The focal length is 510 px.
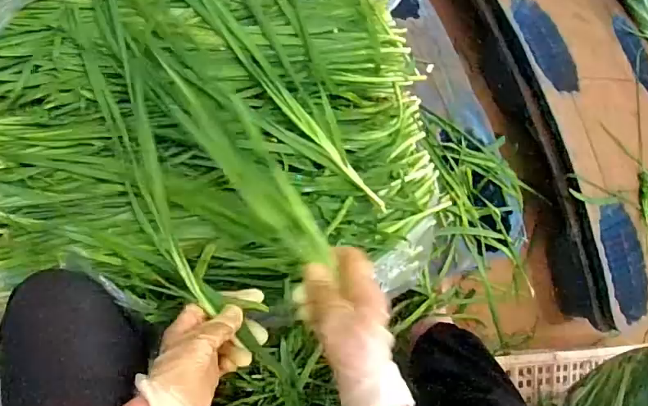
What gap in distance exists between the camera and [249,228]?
0.488 metres

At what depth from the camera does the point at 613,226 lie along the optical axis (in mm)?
889

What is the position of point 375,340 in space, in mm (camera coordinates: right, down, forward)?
(43, 107, 389)

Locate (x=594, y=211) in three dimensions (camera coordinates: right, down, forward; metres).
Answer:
(0.531, -0.001, 0.882)

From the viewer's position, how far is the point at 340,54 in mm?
574

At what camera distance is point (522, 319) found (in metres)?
0.996

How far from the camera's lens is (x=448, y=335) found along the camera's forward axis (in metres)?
0.716

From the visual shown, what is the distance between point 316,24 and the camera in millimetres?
581

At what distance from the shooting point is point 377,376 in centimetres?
37.2

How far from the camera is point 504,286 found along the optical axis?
3.247ft

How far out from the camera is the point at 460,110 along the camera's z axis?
0.909m
